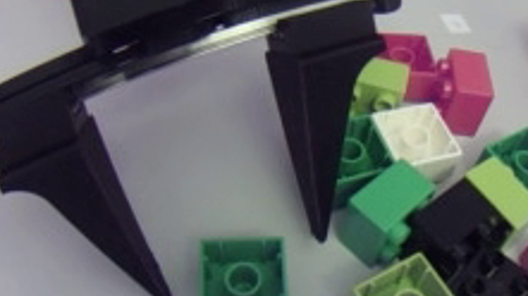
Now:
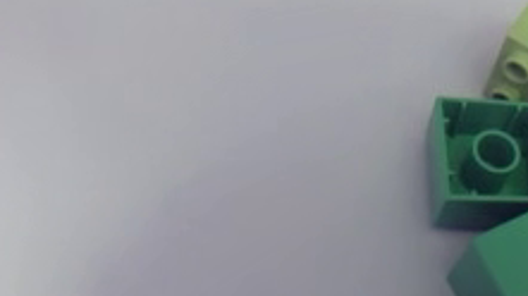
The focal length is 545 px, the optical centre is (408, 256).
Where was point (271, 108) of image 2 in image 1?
[194, 169]
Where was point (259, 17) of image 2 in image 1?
[161, 112]
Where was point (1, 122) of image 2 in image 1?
out of view
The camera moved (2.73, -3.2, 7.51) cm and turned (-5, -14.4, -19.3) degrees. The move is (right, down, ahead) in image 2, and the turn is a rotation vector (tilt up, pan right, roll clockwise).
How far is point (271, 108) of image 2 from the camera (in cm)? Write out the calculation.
In image 1: (194, 169)
Lens distortion: too large to triangulate
Estimated depth ≈ 16.3 cm
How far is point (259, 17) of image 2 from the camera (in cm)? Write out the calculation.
In image 1: (161, 112)
Lens distortion: too large to triangulate
Estimated depth ≈ 17.5 cm
